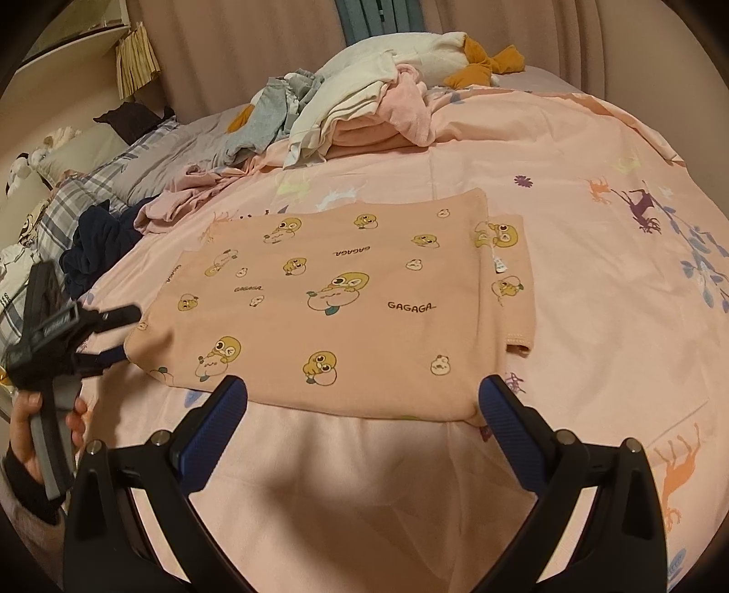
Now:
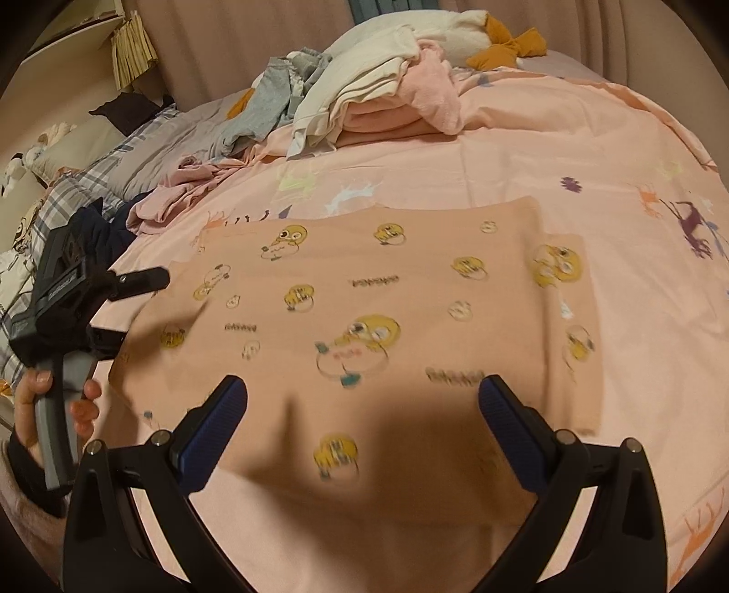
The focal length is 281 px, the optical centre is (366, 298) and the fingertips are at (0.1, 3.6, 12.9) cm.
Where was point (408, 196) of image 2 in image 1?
[384, 196]
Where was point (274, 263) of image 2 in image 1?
[274, 245]
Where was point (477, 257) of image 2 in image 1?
[432, 234]
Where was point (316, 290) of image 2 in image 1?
[308, 260]
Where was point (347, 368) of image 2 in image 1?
[330, 304]
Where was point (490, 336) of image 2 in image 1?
[436, 281]
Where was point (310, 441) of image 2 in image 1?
[301, 359]
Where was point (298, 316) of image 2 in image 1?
[294, 278]
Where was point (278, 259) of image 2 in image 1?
[277, 242]
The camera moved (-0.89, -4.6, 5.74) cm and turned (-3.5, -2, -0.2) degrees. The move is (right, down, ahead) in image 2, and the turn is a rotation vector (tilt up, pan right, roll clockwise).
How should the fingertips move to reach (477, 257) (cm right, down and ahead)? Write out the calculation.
Same point in image 1: (432, 234)
Lens distortion: small
Without the rotation = (432, 234) rotated by (3.5, 2, 0.2) degrees = (444, 215)
Parallax in y = 215 − 257 = -42 px
Pixels from centre = 215 − 298 = -83 px
Depth = (focal length × move down − pixels from centre × move ahead) / parallax = (281 × (-4.6) − (-83) × 5.74) / (-42) = (-1292.6 − (-476.42)) / (-42) = -816.18 / (-42) = 19.4 cm
Right of the camera ≈ 8.2 cm
Down from the camera ≈ -3.0 cm
Offset = (right, down, depth) − fingertips = (8.2, -3.0, 19.4) − (0.1, 3.6, 12.9) = (8.1, -6.6, 6.5) cm
Would closing now pinch that exact spot? no
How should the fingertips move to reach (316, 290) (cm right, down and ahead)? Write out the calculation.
Same point in image 1: (308, 260)
Lens distortion: small
Without the rotation = (308, 260) rotated by (3.5, 2, 0.2) degrees = (318, 242)
Parallax in y = 242 − 290 = -48 px
Pixels from centre = 242 − 298 = -56 px
Depth = (focal length × move down − pixels from centre × move ahead) / parallax = (281 × (-4.6) − (-56) × 5.74) / (-48) = (-1292.6 − (-321.44)) / (-48) = -971.16 / (-48) = 20.2 cm
Right of the camera = (x − centre x) × depth / focal length = (316 − 366) × 20.2 / 281 = -3.6 cm
Down from the camera = (y − centre y) × depth / focal length = (290 − 298) × 20.2 / 281 = -0.6 cm
Offset = (right, down, depth) − fingertips = (-3.6, -0.6, 20.2) − (0.1, 3.6, 12.9) = (-3.7, -4.2, 7.3) cm
Would closing now pinch that exact spot? no
